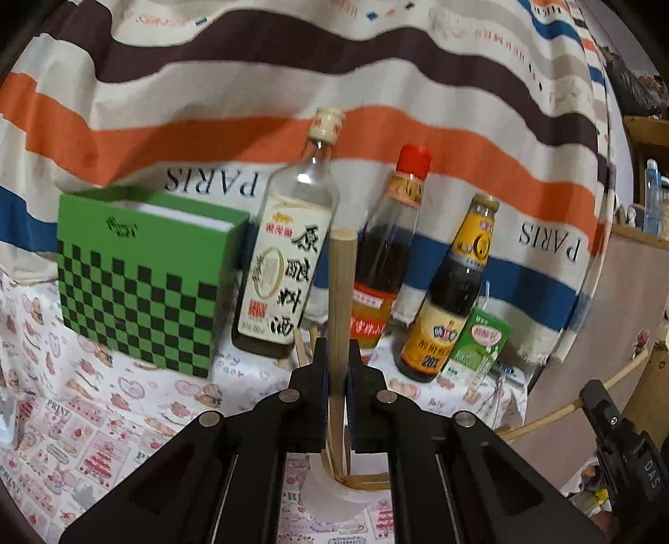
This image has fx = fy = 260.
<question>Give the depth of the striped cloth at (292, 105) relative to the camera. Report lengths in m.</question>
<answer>0.247 metres</answer>
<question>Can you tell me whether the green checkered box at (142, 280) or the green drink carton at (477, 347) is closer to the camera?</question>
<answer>The green checkered box</answer>
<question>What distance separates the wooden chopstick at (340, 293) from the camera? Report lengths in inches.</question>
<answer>2.9 inches</answer>
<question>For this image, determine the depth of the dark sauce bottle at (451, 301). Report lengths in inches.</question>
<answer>10.7 inches</answer>
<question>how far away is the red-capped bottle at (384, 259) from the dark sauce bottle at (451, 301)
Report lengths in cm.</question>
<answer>9.6 centimetres</answer>
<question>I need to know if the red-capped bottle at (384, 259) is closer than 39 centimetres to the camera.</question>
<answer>Yes</answer>
